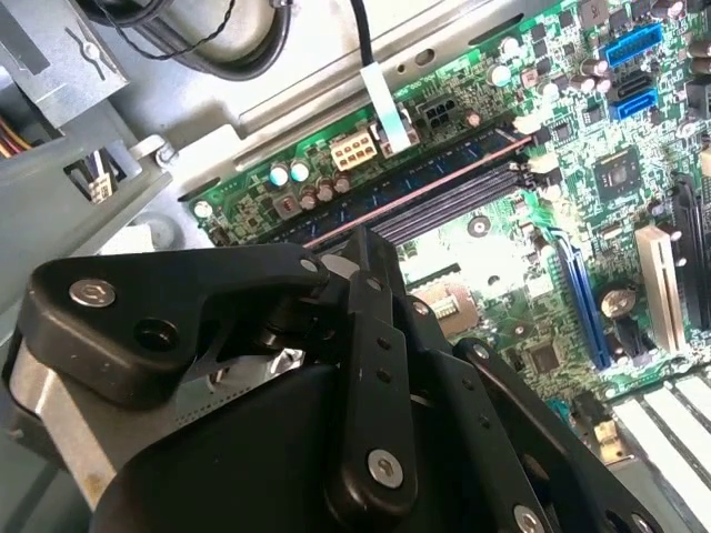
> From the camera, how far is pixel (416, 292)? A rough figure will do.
24 cm
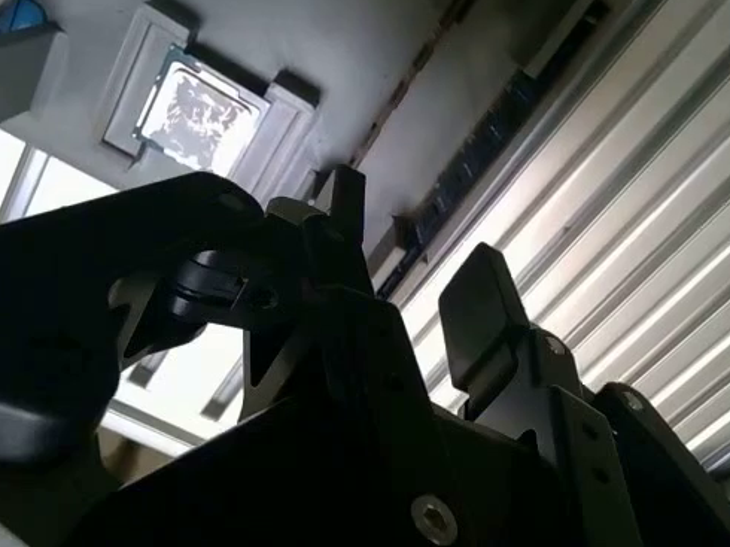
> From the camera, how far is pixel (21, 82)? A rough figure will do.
20 cm
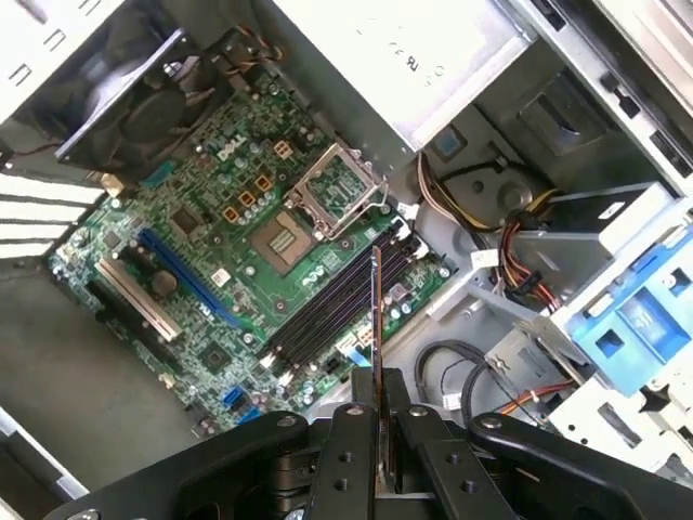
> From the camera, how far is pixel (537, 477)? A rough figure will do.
9 cm
